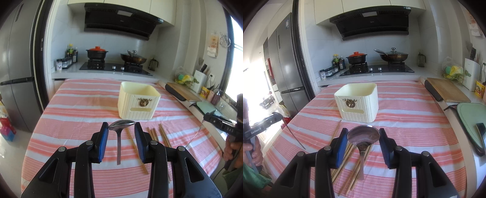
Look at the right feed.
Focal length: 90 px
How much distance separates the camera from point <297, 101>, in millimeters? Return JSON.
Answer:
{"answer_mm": 1105}
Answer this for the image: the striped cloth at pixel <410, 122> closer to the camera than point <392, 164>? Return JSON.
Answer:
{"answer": false}
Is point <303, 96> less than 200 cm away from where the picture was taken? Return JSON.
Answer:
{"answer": true}
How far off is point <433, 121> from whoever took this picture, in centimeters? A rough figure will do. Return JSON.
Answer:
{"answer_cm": 31}
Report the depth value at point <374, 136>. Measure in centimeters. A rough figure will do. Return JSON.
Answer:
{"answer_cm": 11}
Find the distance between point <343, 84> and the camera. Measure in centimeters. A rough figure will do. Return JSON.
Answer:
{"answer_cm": 83}
